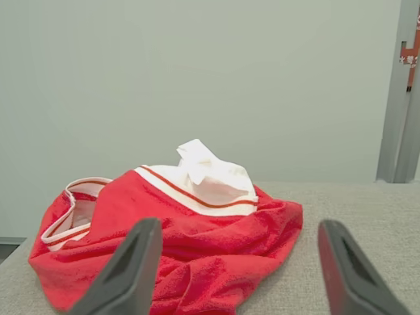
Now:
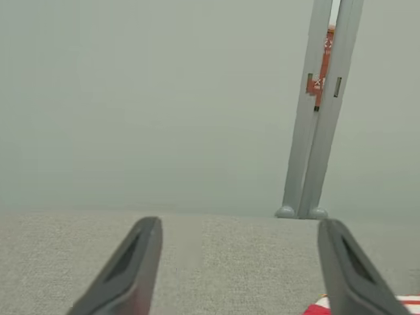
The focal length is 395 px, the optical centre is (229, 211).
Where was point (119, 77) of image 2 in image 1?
[216, 64]
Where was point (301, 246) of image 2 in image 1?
[406, 203]
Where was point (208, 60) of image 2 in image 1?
[300, 39]
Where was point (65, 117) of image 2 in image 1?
[169, 104]
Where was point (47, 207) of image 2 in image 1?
hidden
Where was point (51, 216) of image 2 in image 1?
hidden
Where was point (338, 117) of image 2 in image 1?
out of view
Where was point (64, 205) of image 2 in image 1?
hidden
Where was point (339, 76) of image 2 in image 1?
out of view
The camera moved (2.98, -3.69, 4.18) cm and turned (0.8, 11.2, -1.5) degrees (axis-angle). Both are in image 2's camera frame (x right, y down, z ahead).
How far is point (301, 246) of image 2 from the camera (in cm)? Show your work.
Match in image 1: (406, 203)
Lens distortion: small
Corrected for the turn = (406, 203) rotated by (-0.8, -11.2, 1.5) degrees = (320, 212)
Parallax in y = 212 - 246 = -34 px
Pixels from centre = 212 - 211 = 1 px
Depth = (focal length × move down - pixels from centre × move ahead) / parallax = (395 × (-3.69) - 1 × 4.18) / (-34) = (-1457.55 - 4.18) / (-34) = -1461.73 / (-34) = 43.0 cm
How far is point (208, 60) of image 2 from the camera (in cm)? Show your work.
Match in image 1: (300, 39)
Lens distortion: small
Corrected for the turn = (300, 39) rotated by (-0.8, -11.2, 1.5) degrees = (226, 49)
Parallax in x = 226 - 208 = 18 px
Pixels from centre = 226 - 229 = -3 px
Depth = (focal length × move right - pixels from centre × move ahead) / parallax = (395 × 2.98 - (-3) × 4.18) / 18 = (1177.1 - (-12.54)) / 18 = 1189.64 / 18 = 66.1 cm
